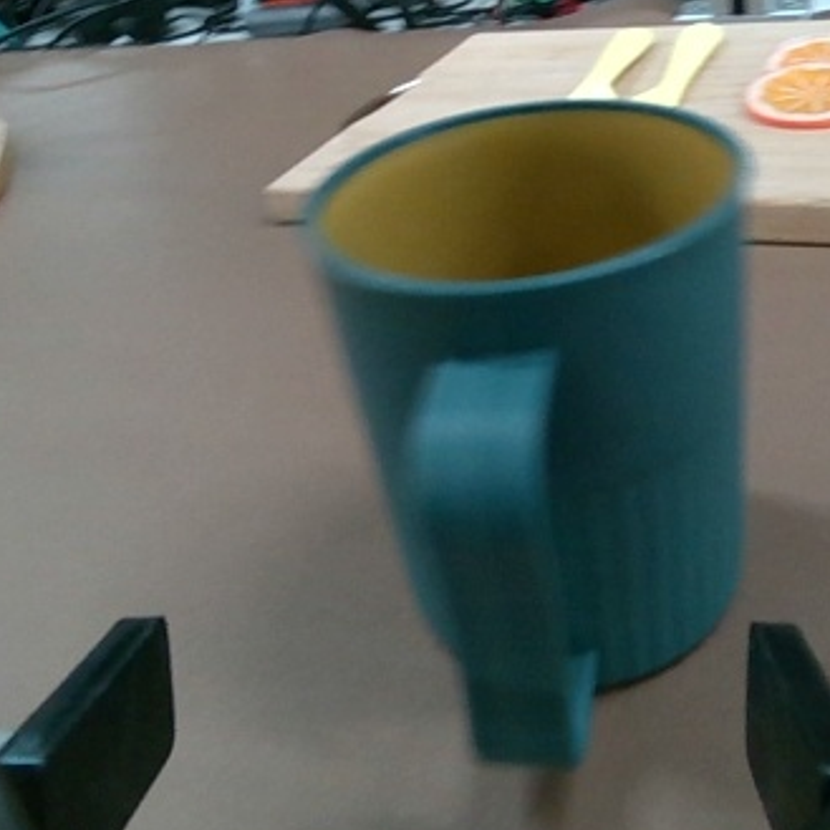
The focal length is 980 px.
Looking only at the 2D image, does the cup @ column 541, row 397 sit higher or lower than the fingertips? Higher
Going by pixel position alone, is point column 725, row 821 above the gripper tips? No
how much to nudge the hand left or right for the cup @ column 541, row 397 Right: 0.5 inches
